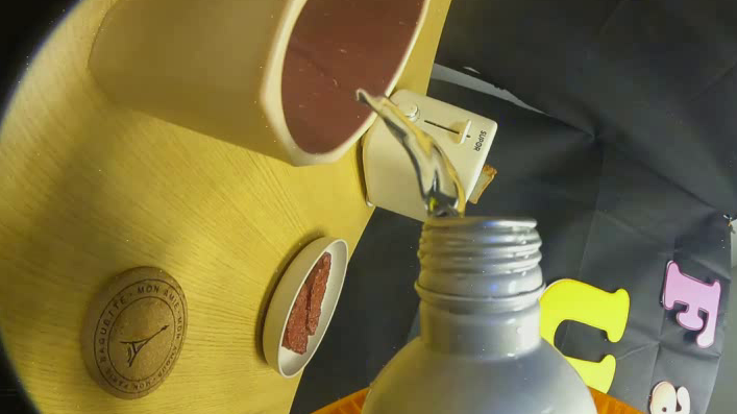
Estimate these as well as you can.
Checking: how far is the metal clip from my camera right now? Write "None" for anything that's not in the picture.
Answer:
None
At what distance from the camera does pixel <249, 164> appear?
Answer:
Approx. 0.227 metres.
Depth estimate for the silver bottle at <478, 402>, please. Write "None" for anything that's not in the picture.
Answer:
Approx. 0.060 metres.
Would pixel <514, 20> be more than 2 metres from the camera in this shot?
Answer:
No.
Estimate depth: the small white dish. Write "None" for anything that's not in the picture.
Answer:
Approx. 0.373 metres.
